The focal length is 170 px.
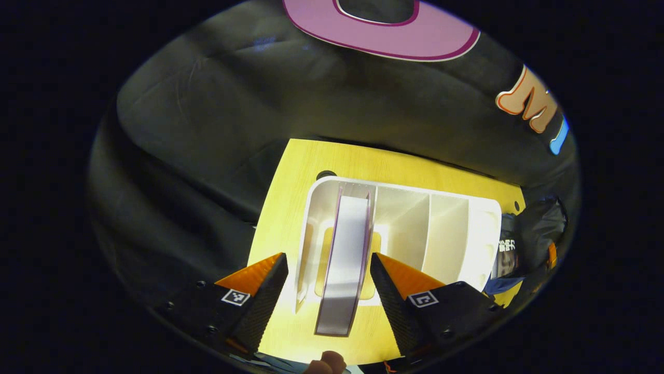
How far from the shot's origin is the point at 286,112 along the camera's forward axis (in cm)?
34.1

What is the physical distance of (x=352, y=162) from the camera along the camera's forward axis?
44.1 cm

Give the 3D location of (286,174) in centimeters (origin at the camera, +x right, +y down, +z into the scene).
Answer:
(-11.8, -4.5, 41.6)

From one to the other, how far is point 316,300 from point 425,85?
50.2cm

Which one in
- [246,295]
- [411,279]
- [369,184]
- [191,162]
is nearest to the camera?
[246,295]

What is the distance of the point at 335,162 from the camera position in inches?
17.30

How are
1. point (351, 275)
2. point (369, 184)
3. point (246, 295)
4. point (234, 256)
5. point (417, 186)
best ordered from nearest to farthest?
point (246, 295) < point (351, 275) < point (369, 184) < point (417, 186) < point (234, 256)

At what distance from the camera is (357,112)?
32.1cm

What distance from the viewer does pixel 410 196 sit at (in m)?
0.223

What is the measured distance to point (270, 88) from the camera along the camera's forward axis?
266 mm

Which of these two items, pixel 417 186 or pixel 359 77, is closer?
pixel 359 77

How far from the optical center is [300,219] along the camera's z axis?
0.363 m

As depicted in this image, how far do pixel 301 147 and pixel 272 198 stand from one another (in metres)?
0.189

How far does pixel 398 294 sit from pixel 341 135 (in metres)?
0.417

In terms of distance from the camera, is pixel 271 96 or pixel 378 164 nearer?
pixel 271 96

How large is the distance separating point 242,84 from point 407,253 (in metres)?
0.480

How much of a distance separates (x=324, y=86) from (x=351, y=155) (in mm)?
234

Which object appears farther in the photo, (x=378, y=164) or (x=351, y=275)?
(x=378, y=164)

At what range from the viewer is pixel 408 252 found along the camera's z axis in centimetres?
22.8

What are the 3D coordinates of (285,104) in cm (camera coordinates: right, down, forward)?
(-10.5, -21.7, 31.6)

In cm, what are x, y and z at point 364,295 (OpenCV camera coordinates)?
(6.5, 24.2, 26.8)

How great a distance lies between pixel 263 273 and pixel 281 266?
2.7 cm

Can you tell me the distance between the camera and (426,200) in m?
0.213
